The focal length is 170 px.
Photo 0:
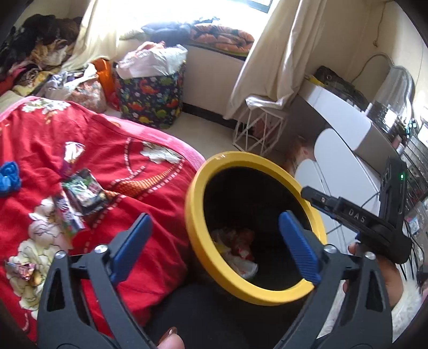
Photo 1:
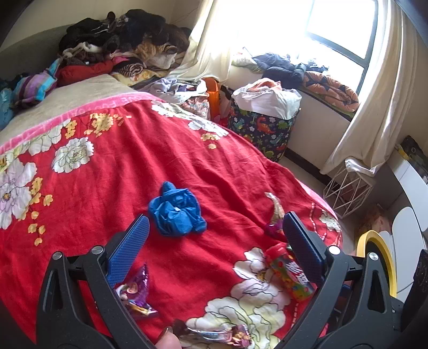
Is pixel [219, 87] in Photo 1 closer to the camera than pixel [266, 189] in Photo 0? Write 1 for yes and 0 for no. 0
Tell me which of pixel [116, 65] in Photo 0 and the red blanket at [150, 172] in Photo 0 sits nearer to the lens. the red blanket at [150, 172] in Photo 0
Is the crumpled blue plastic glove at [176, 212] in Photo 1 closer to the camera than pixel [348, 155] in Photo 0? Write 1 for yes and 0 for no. 1
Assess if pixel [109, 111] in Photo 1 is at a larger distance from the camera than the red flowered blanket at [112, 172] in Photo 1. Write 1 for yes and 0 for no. 1
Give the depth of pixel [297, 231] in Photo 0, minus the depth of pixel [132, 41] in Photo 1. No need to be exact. -0.89m
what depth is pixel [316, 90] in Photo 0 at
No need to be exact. 0.80m
